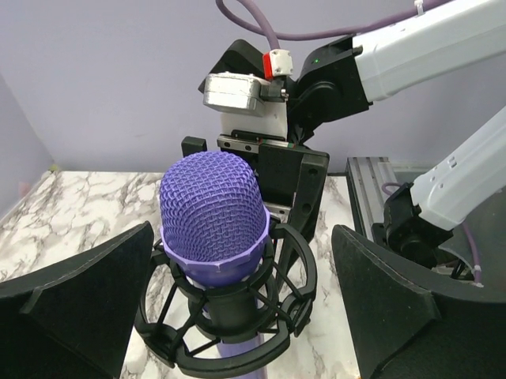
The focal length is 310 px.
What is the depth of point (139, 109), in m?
0.682
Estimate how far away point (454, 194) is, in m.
0.353
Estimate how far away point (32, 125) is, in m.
0.730
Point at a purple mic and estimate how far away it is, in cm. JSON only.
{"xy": [215, 215], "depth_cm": 12.0}
